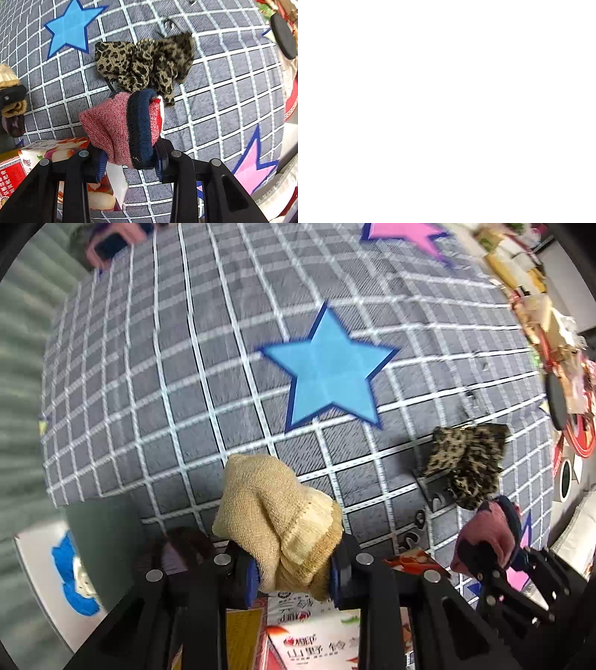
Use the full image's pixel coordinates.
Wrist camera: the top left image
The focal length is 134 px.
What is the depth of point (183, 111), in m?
0.193
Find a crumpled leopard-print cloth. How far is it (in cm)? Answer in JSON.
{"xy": [144, 64], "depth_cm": 18.2}
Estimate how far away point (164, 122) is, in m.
0.196
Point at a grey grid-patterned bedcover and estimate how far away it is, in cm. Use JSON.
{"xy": [226, 84], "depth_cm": 18.0}
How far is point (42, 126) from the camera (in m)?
0.229
